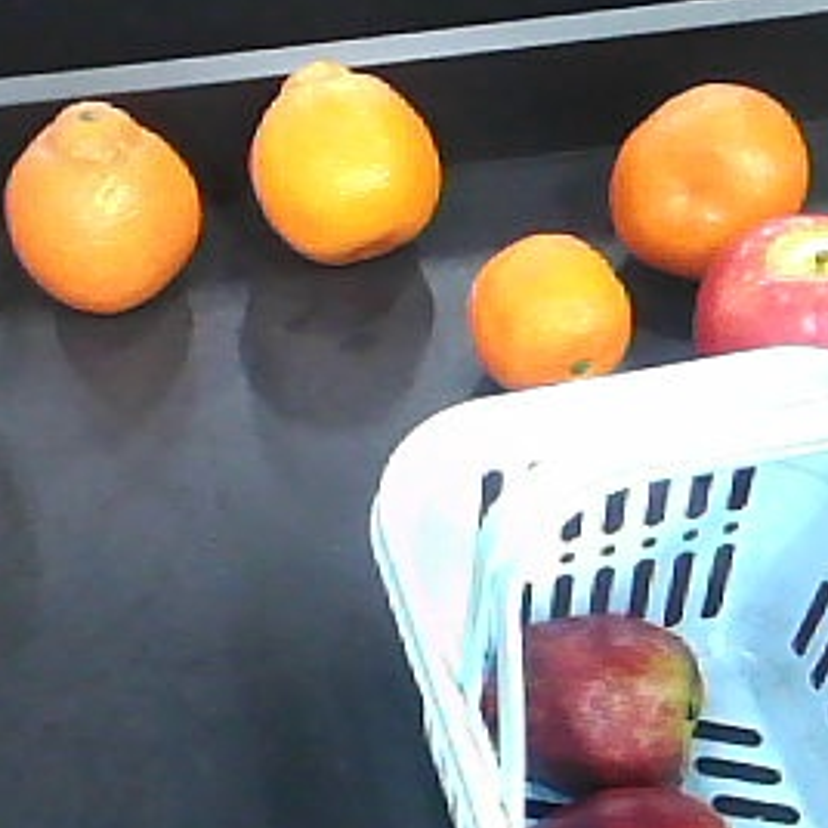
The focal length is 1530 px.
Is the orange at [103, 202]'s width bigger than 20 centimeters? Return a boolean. false
